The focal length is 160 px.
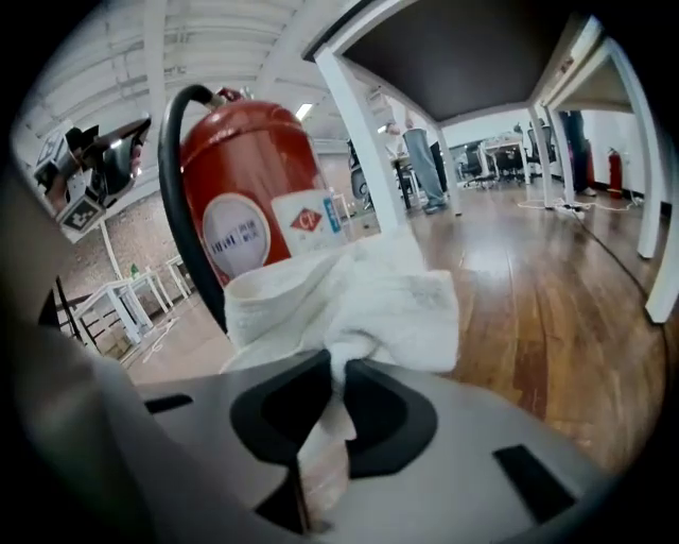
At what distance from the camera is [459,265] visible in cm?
50.6

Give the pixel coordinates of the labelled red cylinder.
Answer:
(249, 203)

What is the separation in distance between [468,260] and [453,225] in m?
0.54

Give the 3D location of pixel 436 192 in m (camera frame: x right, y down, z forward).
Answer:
(0.991, -0.789, 1.411)

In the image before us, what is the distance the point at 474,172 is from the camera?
3.06 metres

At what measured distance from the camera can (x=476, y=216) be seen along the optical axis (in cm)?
90.8

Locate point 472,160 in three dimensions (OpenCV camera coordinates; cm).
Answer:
(340.6, -279.4, 294.0)

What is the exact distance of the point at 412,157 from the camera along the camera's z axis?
4.524 ft

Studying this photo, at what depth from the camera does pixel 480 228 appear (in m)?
0.70

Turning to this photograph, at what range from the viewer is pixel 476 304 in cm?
32.7

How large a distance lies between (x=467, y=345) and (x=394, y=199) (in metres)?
0.35

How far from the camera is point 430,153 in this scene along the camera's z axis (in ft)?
4.24

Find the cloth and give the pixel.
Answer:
(350,303)

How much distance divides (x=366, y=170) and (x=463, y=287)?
0.42 meters

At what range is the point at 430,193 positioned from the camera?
1449mm
